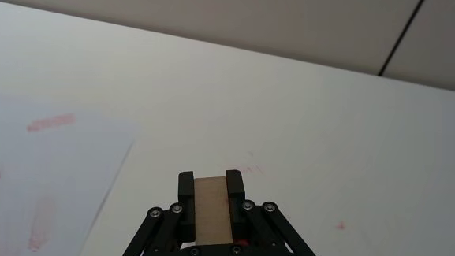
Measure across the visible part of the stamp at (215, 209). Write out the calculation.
True span ≈ 1.6 cm
Endpoints: (195, 211), (229, 209)
Apparent span = √((229 - 195)² + (211 - 209)²) = 34 px
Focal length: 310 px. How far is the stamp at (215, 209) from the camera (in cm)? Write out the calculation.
Depth = focal length × true span / apparent span = 310 × 1.6 / 34 = 14.6 cm
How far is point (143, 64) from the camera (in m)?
0.36
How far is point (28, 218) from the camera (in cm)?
22.4
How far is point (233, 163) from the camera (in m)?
0.28
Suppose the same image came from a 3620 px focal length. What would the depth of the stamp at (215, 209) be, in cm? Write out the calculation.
Depth = focal length × true span / apparent span = 3620 × 1.6 / 34 = 170.4 cm
